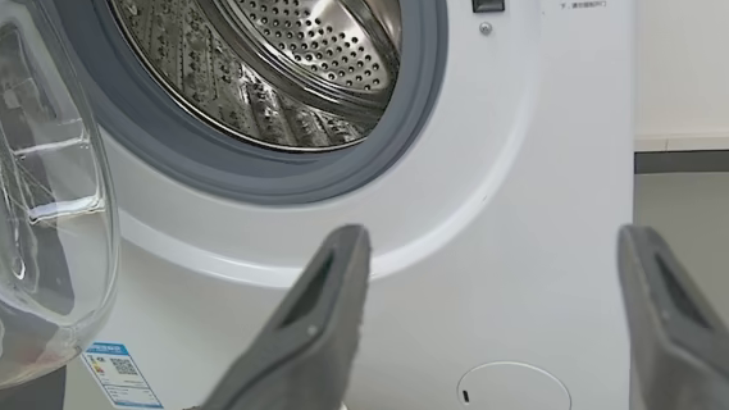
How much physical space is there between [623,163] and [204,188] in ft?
1.206

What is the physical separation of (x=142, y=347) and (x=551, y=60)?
1.790 feet

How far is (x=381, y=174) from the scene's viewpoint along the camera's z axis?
53.6 centimetres

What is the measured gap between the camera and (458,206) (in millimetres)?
524

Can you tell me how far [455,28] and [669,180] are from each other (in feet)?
2.455

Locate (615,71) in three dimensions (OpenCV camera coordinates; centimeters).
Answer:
(16.6, -9.1, 40.3)

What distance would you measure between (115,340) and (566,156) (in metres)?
0.537

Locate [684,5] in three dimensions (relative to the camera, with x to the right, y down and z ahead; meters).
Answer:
(0.485, -0.308, 0.901)

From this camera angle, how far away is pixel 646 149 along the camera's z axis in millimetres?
1028

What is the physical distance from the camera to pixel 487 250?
521mm

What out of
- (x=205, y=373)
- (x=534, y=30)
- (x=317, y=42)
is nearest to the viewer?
(x=534, y=30)

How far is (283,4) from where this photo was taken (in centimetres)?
88.3

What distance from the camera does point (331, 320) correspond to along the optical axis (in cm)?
9.3

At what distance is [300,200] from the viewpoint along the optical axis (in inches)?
22.55

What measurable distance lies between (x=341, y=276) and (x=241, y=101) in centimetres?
75.5

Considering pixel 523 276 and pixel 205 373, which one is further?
pixel 205 373

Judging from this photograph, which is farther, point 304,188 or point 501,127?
point 304,188

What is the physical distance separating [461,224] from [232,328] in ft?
0.927

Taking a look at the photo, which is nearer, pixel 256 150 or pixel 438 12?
pixel 438 12

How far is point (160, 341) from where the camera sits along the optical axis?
2.365 ft

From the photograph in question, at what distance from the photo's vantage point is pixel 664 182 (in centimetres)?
102.7

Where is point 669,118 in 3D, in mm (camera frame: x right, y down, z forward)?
(508, -148, 997)

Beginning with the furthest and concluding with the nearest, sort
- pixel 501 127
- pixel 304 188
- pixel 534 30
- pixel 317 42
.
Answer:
1. pixel 317 42
2. pixel 304 188
3. pixel 501 127
4. pixel 534 30
